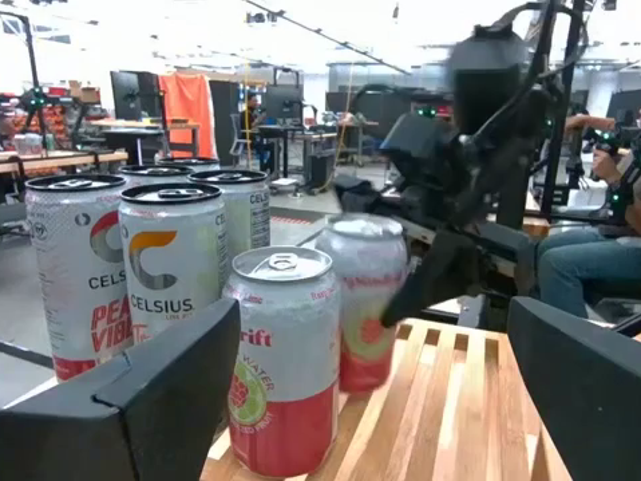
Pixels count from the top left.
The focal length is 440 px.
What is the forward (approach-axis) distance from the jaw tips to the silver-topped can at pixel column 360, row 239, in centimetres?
17.0cm
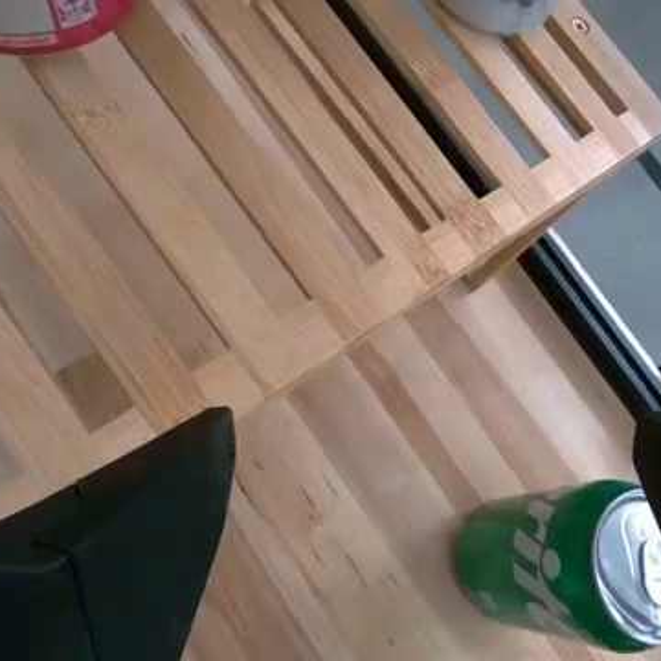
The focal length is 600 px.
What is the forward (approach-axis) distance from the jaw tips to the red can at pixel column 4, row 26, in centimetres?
6.6cm
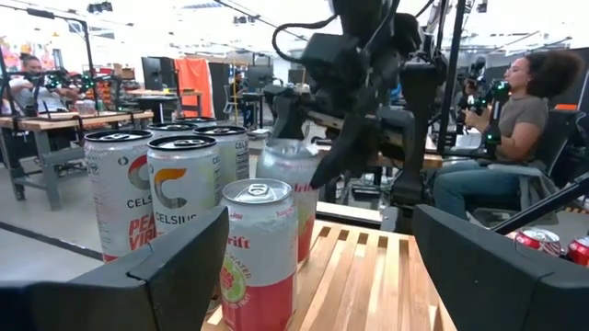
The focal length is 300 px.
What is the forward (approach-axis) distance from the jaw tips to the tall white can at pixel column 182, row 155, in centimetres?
11.6cm
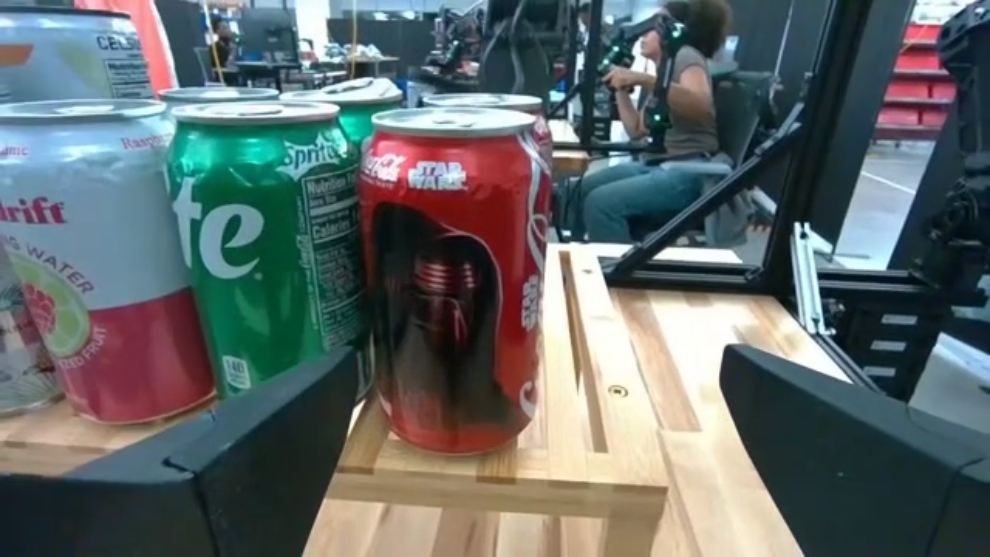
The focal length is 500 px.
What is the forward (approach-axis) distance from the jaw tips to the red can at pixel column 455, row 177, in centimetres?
4.7cm
